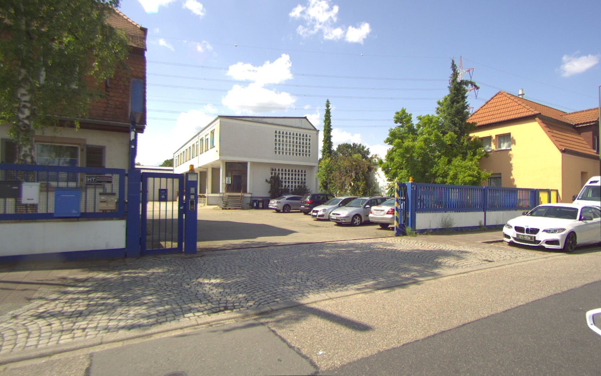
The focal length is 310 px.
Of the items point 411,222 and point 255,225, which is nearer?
point 411,222

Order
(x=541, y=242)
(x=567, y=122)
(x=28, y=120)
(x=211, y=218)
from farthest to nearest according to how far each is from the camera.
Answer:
(x=567, y=122) > (x=211, y=218) > (x=541, y=242) > (x=28, y=120)

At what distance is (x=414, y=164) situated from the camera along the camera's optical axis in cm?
1789

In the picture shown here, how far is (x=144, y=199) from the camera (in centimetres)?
735

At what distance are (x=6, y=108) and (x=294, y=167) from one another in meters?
28.6

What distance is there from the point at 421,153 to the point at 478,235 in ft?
26.3

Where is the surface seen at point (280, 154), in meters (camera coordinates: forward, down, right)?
(32.62, -3.67, -2.34)

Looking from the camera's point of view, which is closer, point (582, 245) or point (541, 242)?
point (541, 242)

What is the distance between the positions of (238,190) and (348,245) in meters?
24.3

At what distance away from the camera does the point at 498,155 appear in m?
20.3

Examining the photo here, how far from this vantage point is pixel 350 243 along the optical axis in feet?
30.1

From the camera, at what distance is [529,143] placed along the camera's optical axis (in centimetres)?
1871

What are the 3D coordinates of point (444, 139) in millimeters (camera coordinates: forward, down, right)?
(18668, -2968, 8618)

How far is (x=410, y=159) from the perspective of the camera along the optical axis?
709 inches

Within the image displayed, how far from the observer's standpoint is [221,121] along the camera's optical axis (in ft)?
96.5

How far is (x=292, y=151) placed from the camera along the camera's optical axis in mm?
33334

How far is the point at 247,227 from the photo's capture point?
14463mm

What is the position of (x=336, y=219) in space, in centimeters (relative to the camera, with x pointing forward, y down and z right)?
(1653, 148, 178)

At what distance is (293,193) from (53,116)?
2642cm

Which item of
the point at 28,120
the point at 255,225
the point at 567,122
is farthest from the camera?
the point at 567,122

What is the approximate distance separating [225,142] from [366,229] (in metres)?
19.9

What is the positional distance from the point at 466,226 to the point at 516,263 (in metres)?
6.36

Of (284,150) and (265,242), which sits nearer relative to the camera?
(265,242)
